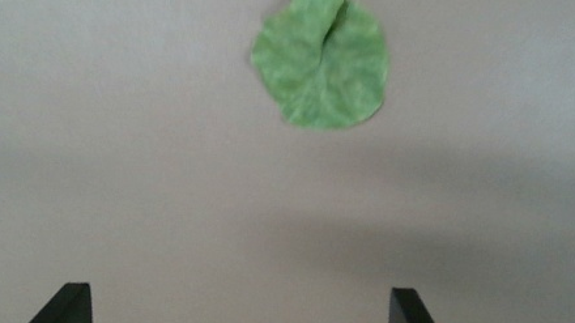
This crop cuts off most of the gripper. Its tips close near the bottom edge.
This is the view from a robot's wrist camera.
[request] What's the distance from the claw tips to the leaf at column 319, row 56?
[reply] ~276 mm
